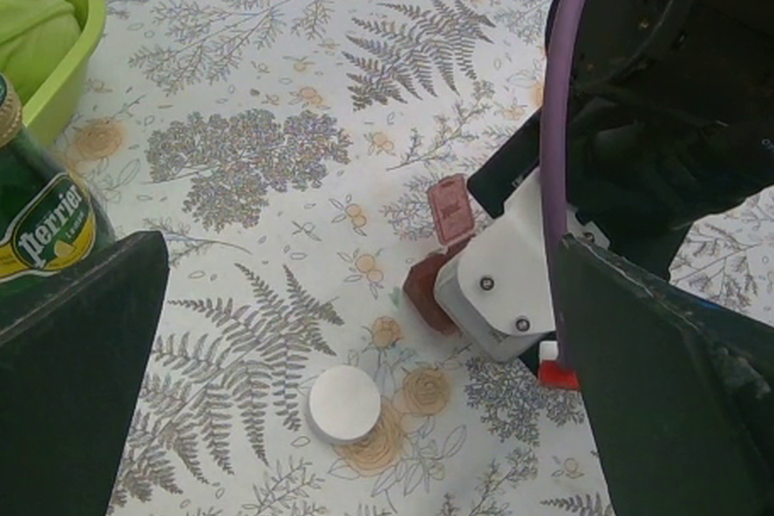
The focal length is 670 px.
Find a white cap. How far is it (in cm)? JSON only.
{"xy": [343, 398], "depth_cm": 35.0}
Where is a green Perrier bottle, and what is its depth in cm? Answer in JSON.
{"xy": [19, 219], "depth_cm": 24.0}
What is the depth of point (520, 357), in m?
0.251
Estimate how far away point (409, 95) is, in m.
0.486
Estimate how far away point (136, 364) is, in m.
0.132
